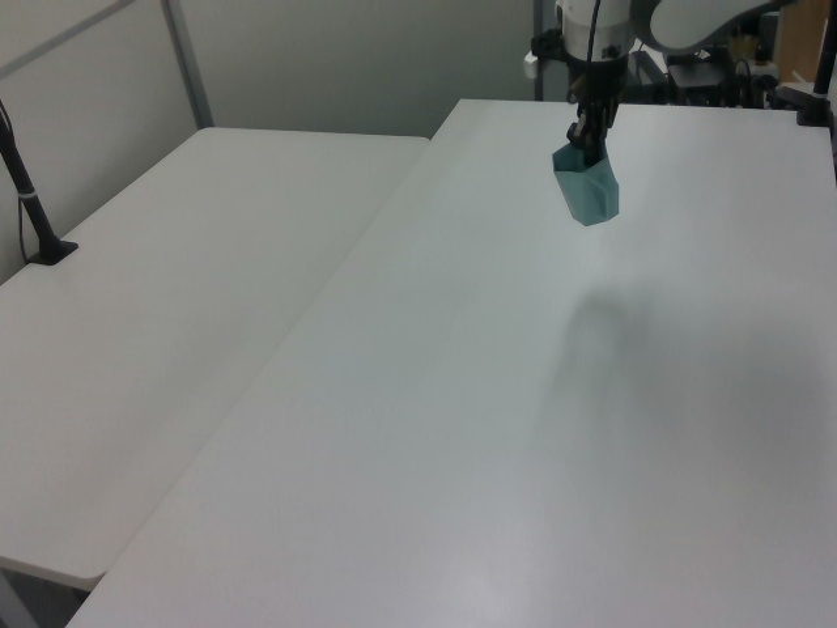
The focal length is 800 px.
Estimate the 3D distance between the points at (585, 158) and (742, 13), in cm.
33.5
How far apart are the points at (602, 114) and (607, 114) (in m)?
0.031
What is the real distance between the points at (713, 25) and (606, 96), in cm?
20.3
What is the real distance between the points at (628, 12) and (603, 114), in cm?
14.8
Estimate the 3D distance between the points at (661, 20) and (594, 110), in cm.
21.9
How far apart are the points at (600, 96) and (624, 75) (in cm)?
3.9
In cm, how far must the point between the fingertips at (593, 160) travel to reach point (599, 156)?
1.1
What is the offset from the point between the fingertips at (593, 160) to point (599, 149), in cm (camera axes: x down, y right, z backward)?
-1.2, 0.6, 1.5
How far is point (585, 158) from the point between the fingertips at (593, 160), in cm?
2.1
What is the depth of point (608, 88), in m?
1.027
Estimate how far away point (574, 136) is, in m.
1.071
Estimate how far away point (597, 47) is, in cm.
97.6
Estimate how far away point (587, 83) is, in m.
1.025
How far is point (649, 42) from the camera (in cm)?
87.9
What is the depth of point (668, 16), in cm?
84.0
